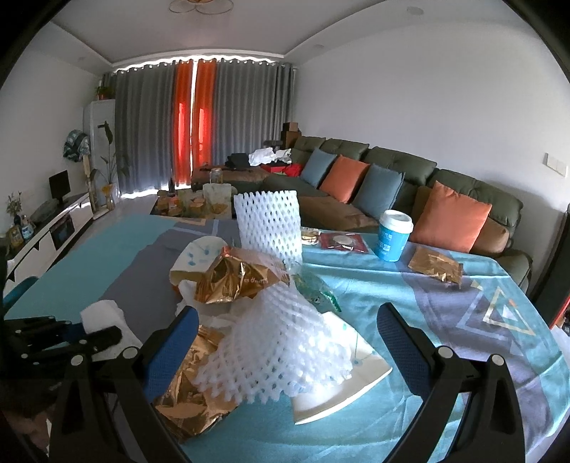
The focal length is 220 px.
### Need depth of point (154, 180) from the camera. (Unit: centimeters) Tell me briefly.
The estimated depth of point (154, 180) from the camera is 315.1 cm.

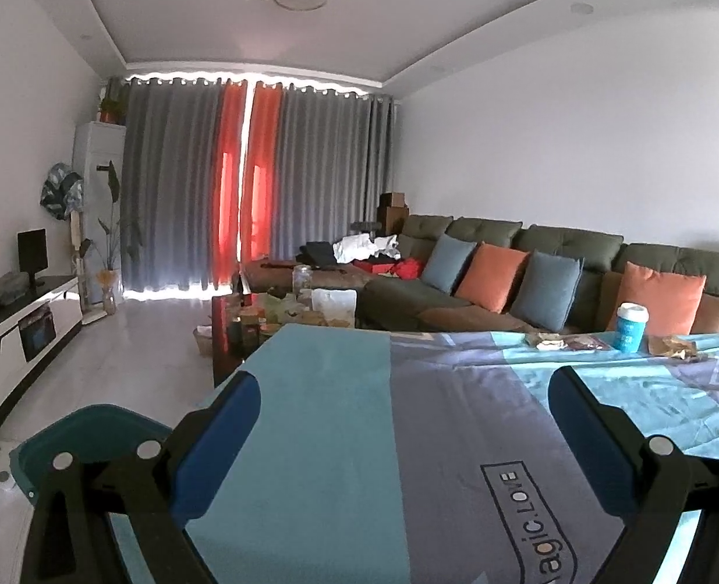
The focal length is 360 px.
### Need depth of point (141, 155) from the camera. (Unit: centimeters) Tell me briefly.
The estimated depth of point (141, 155) from the camera is 310.4 cm.

